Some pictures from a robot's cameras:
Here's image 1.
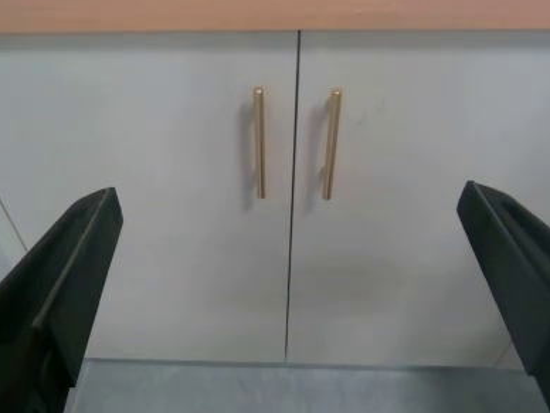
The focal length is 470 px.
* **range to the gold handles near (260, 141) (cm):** 48.5
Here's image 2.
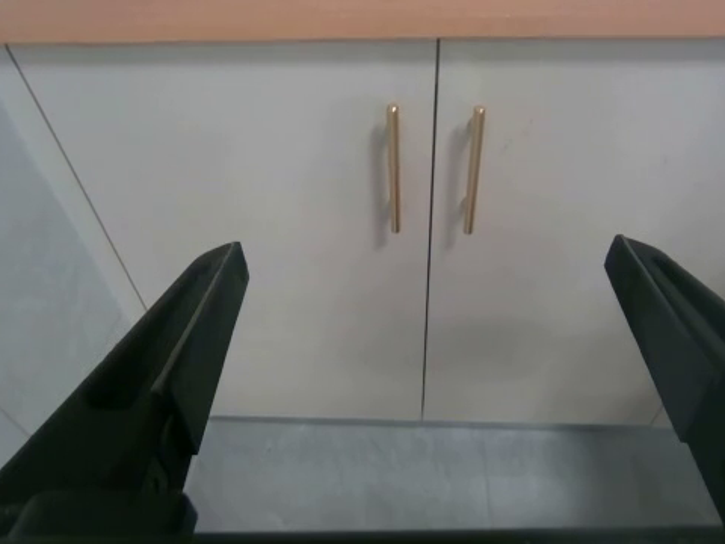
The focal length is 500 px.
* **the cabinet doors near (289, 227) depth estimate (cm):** 56.9
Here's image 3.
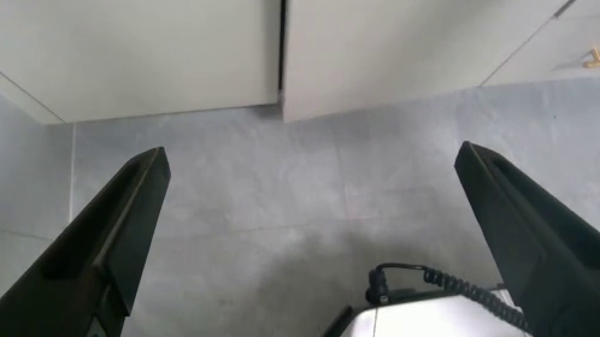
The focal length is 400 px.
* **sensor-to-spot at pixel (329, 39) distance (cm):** 54.4
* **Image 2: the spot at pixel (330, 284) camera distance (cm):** 62.9
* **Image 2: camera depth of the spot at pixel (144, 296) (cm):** 67.9
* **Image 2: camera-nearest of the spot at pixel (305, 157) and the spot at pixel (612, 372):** spot at pixel (305, 157)
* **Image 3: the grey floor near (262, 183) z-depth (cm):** 79.7
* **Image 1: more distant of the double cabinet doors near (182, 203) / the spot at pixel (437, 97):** double cabinet doors near (182, 203)
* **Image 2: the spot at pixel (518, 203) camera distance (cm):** 51.6
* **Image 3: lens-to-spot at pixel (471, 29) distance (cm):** 55.9
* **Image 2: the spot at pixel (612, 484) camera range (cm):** 84.4
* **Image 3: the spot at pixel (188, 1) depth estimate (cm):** 44.1
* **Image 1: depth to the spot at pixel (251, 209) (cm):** 59.6
